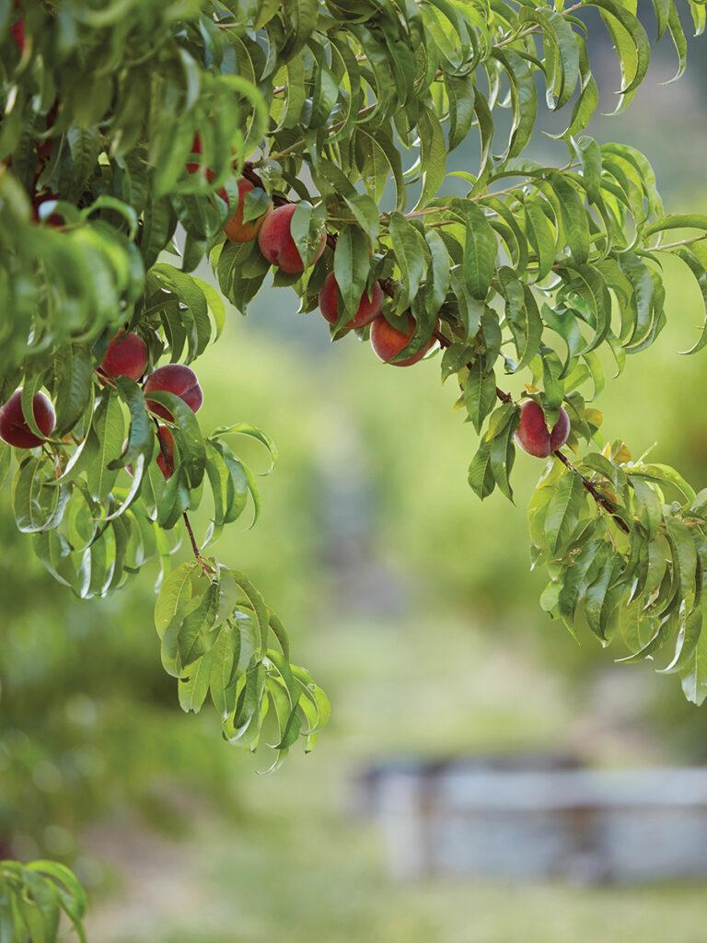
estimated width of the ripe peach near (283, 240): 0.06 metres
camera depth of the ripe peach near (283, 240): 1.68 metres
